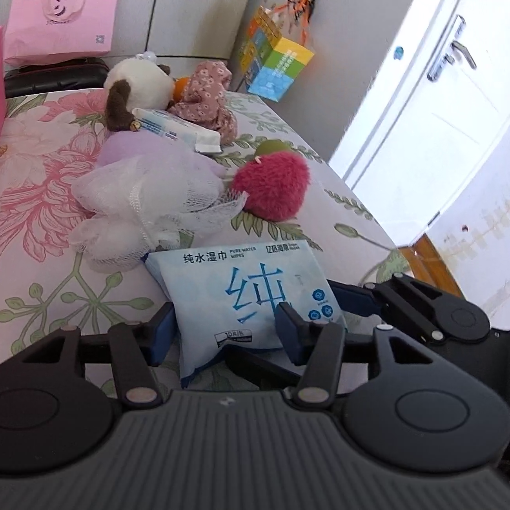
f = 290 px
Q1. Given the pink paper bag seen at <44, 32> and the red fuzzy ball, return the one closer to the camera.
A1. the red fuzzy ball

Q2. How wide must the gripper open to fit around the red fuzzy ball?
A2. ~5.5 cm

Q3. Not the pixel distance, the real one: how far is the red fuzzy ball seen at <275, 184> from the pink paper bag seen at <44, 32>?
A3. ~78.9 cm

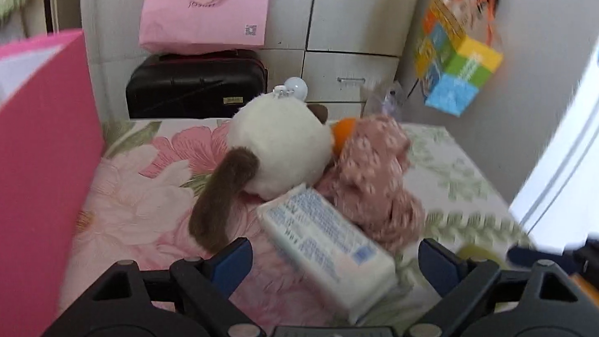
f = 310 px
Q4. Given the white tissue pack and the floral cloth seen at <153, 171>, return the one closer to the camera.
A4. the white tissue pack

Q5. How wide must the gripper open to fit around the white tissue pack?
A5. ~3.9 cm

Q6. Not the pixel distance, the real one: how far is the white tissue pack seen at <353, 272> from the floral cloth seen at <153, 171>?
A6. ~17.4 cm

